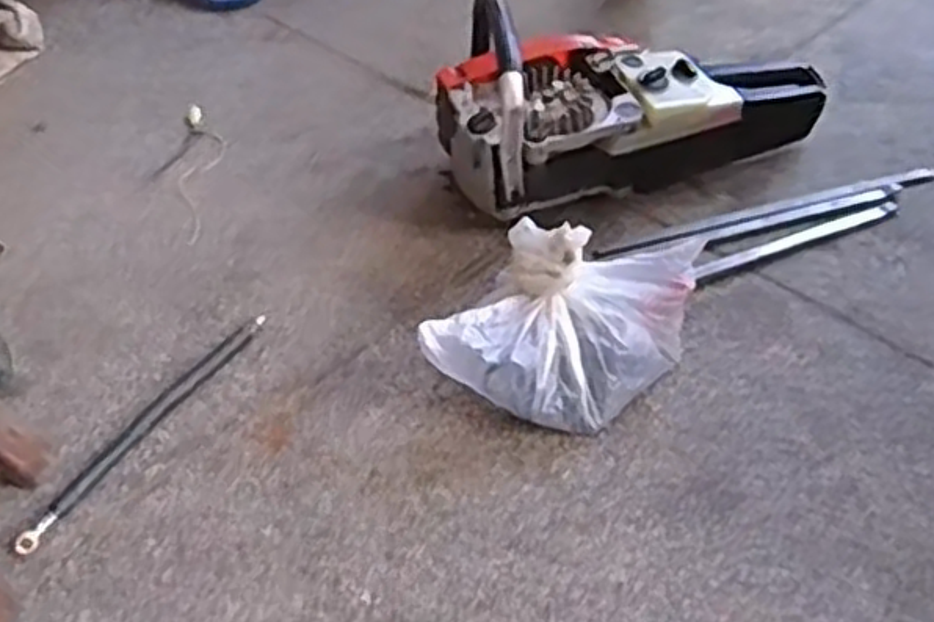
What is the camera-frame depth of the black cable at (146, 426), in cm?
89.9
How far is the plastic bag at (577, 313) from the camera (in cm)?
87.6
